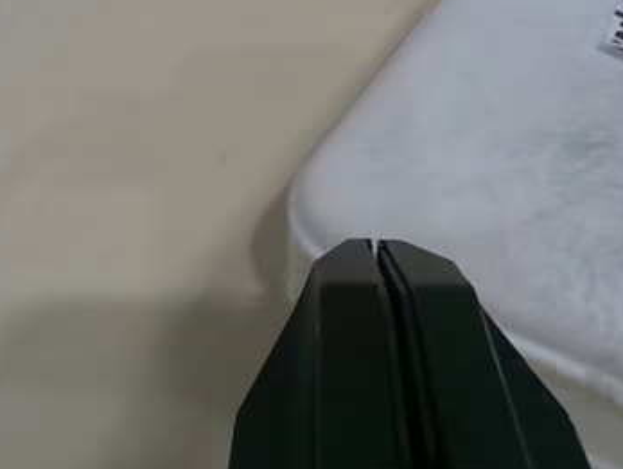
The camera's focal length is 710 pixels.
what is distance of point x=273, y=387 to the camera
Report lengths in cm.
6.7

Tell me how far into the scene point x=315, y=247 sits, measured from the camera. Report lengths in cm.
11.1

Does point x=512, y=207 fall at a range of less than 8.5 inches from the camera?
yes

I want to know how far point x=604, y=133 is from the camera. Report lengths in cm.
12.6

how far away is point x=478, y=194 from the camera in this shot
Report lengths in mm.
115

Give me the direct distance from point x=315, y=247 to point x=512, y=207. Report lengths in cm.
3.2

